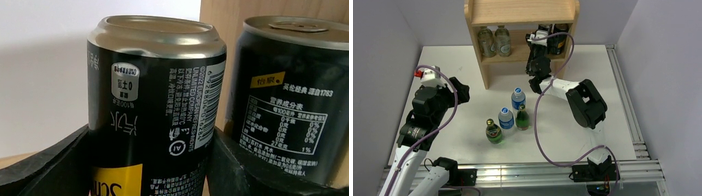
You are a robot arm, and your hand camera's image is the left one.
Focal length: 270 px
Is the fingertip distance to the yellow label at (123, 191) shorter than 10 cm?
Yes
